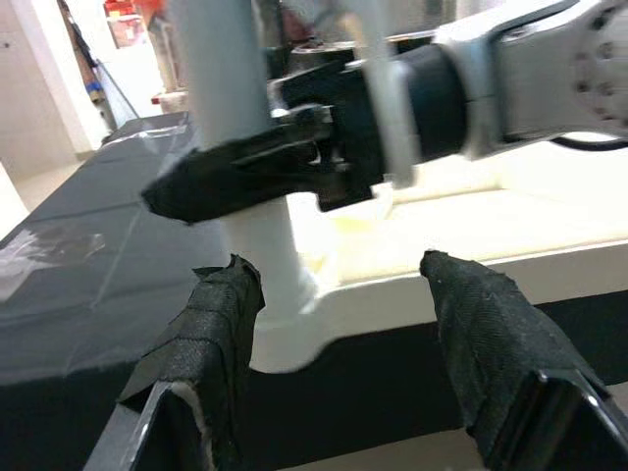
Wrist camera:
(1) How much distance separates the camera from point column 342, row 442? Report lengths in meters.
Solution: 0.242 meters
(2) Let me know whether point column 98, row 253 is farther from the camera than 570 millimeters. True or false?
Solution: false
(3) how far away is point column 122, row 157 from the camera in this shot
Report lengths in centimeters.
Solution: 63.6 centimeters
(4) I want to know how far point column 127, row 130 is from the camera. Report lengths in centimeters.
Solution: 80.9 centimeters
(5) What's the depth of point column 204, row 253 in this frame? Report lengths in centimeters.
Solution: 32.4 centimeters
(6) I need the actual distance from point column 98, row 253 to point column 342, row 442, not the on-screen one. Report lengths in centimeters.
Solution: 25.8 centimeters
